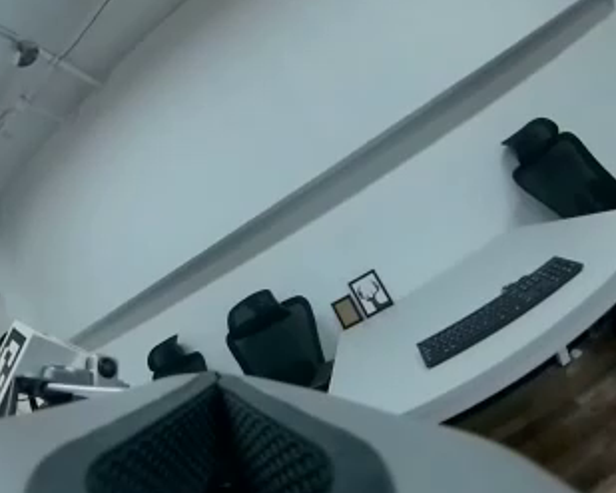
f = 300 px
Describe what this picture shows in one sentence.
A tilted view of an office shows white desks, several black chairs, a keyboard and small framed pictures near a plain pale wall, with part of a dark gripper at the bottom.
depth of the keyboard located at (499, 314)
0.69 meters.
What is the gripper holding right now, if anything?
Nothing
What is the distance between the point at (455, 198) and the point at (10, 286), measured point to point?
3.06 meters.
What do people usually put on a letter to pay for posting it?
A postage stamp
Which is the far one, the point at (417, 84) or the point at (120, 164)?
The point at (120, 164).
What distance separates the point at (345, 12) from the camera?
1.39 meters.
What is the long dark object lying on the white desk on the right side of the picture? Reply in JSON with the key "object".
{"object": "keyboard"}
